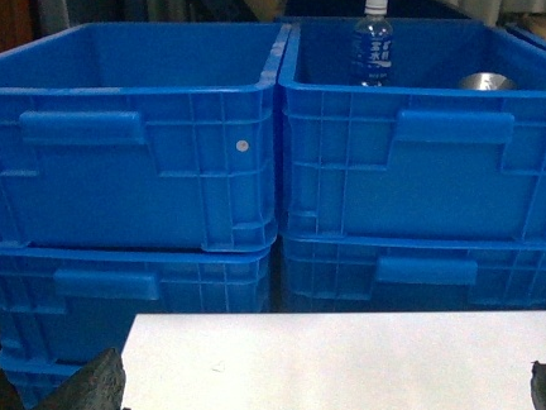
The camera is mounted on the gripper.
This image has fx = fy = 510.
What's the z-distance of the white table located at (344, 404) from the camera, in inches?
15.7 in
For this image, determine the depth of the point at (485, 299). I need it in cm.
54.9 cm
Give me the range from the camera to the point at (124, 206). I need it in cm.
48.2 cm
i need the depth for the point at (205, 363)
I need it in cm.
44.1 cm
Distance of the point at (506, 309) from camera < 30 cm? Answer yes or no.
no
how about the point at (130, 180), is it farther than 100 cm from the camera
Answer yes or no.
no
